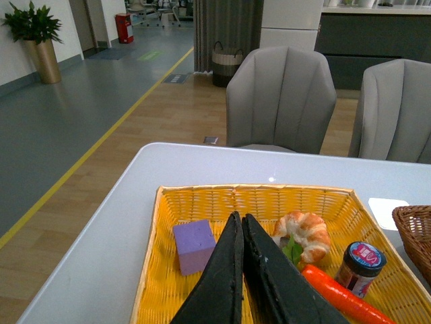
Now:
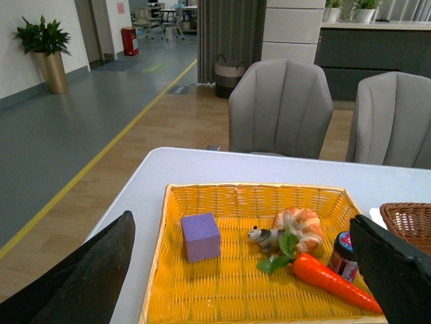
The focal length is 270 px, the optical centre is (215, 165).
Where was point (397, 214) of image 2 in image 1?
[411, 218]
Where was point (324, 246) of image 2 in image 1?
[331, 255]
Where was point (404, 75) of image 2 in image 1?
[412, 62]
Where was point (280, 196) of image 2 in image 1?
[282, 198]
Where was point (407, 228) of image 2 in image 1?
[421, 233]
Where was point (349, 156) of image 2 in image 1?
[353, 148]
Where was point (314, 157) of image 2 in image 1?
[316, 151]
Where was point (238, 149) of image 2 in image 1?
[236, 142]
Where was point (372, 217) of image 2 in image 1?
[381, 219]
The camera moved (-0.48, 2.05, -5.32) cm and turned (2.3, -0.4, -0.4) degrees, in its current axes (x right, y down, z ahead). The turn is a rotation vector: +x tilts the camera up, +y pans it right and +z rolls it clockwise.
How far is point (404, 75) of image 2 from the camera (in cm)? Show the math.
In image 1: (412, 62)
Lens distortion: small
Without the rotation = (412, 62) rotated by (-2.3, 0.4, 0.4) degrees = (413, 75)
Parallax in x = 413 - 404 = 9 px, too small to triangulate
Depth ≈ 95.3 cm
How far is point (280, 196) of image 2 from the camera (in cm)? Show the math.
In image 1: (282, 198)
Lens distortion: small
Without the rotation = (282, 198) rotated by (-2.3, 0.4, 0.4) degrees = (284, 210)
Parallax in y = 210 - 196 = 14 px
Pixels from centre = 210 - 165 = 45 px
Depth = (focal length × move down - pixels from centre × move ahead) / parallax = (270 × 2.05 - 45 × (-5.32)) / 14 = (553.5 - (-239.4)) / 14 = 792.9 / 14 = 56.6 cm
